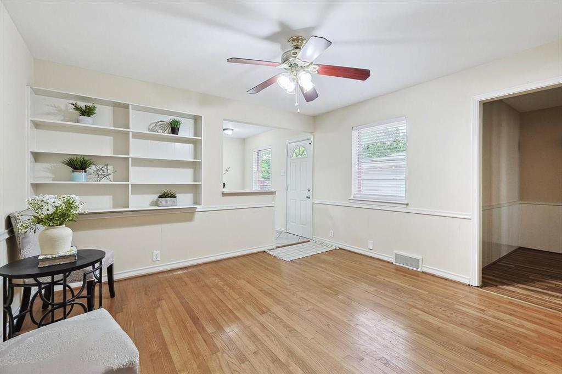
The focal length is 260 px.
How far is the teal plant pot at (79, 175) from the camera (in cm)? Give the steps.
Edge pixels: (71, 176), (87, 176)
True size ≈ 18.1 cm
Size in the image = 87 - 71 = 16 px
Distance = focal length * true size / size in the image = 260 * 18.1 / 16 = 294.1 cm
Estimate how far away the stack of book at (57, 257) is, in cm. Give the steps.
Edge pixels: (38, 259), (77, 253)
True size ≈ 28.6 cm
Size in the image = sqrt((77 - 38)^2 + (259 - 253)^2) = 39 px
Distance = focal length * true size / size in the image = 260 * 28.6 / 39 = 190.7 cm
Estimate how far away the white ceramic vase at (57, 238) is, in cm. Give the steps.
Edge pixels: (38, 240), (72, 240)
True size ≈ 25.1 cm
Size in the image = 72 - 38 = 34 px
Distance = focal length * true size / size in the image = 260 * 25.1 / 34 = 191.9 cm
